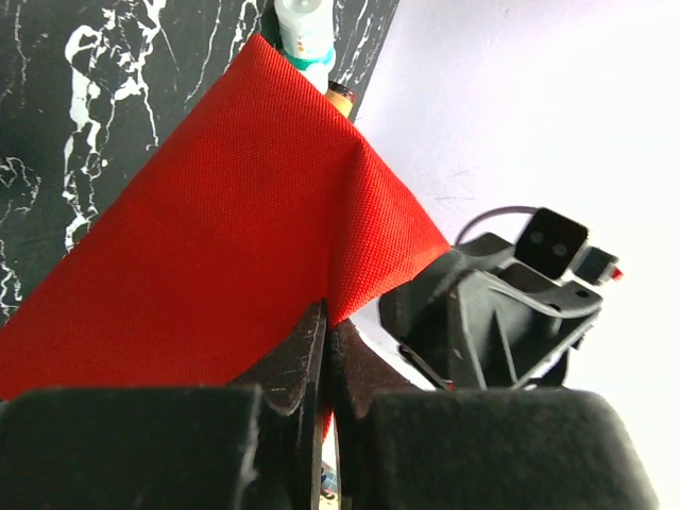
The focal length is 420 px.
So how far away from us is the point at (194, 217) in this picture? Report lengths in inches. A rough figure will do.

6 inches

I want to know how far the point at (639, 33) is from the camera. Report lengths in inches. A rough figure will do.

23 inches

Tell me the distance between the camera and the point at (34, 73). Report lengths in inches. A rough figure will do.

7 inches

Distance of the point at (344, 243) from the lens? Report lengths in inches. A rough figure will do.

5 inches

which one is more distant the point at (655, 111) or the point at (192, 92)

The point at (655, 111)

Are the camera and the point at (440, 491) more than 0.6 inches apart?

Yes

